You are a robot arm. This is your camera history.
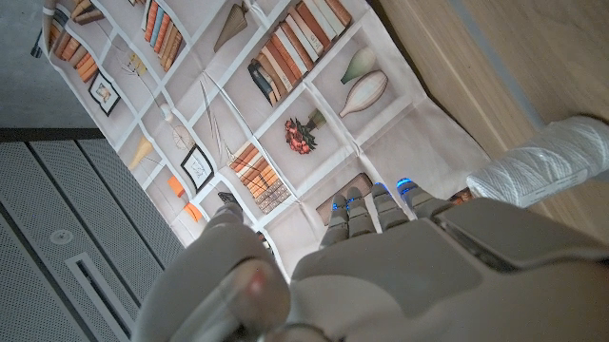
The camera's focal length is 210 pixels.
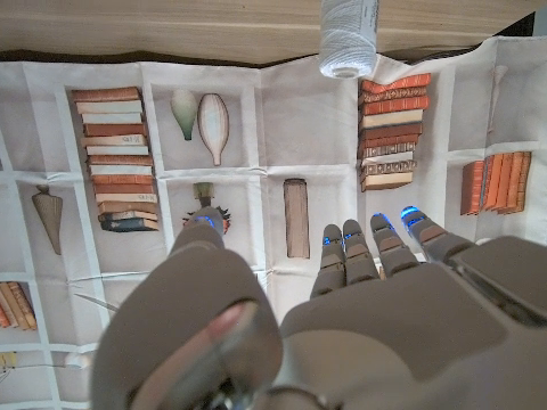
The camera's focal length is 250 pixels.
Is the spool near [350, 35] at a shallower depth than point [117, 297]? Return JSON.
{"value": true}
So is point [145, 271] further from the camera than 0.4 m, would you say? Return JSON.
{"value": true}
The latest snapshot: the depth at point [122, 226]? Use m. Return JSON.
{"value_m": 0.560}
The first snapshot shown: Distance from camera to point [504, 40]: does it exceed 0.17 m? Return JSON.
{"value": true}
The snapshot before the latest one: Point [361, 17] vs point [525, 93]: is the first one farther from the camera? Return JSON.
{"value": true}
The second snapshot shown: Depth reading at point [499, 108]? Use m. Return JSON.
{"value_m": 0.479}
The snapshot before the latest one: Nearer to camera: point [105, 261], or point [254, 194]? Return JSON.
{"value": "point [254, 194]"}
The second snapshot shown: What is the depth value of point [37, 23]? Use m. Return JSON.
{"value_m": 0.406}
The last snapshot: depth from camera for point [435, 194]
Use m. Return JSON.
{"value_m": 0.503}
